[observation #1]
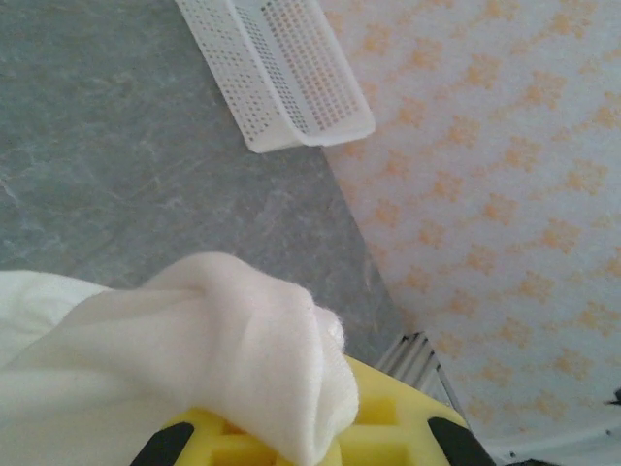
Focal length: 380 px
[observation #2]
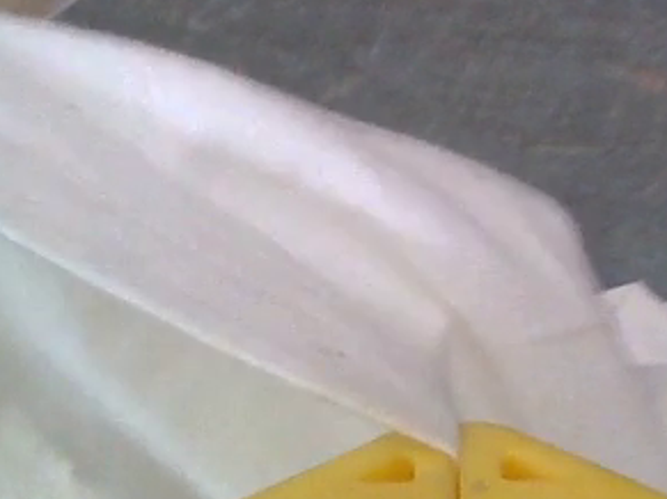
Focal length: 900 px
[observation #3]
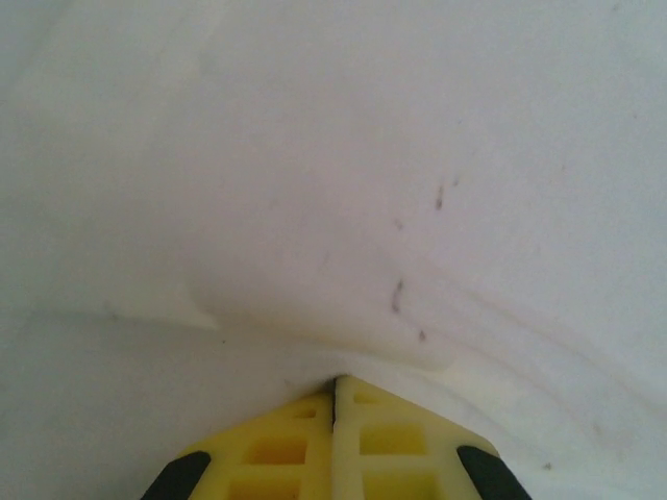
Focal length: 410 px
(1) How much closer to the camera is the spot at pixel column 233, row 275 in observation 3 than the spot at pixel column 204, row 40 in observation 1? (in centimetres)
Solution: 44.0 cm.
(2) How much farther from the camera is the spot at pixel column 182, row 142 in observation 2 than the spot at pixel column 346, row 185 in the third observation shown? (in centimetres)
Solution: 3.3 cm.
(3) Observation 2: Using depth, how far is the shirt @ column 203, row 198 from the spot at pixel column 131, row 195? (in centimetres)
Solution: 0.9 cm.
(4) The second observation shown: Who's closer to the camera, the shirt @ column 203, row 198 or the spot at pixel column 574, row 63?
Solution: The shirt @ column 203, row 198.
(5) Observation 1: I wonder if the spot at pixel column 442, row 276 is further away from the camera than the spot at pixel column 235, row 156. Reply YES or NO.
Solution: YES.
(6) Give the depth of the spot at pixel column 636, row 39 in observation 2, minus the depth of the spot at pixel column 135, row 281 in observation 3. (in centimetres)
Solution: 34.5 cm.
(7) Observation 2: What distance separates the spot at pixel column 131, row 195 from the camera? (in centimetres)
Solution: 12.1 cm.
